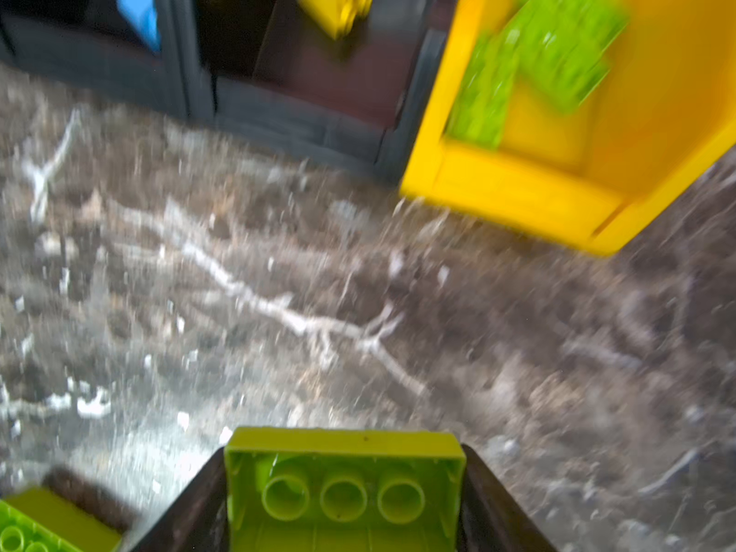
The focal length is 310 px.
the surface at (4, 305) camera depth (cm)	17.6
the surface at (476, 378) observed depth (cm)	19.7
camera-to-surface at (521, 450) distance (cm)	19.5
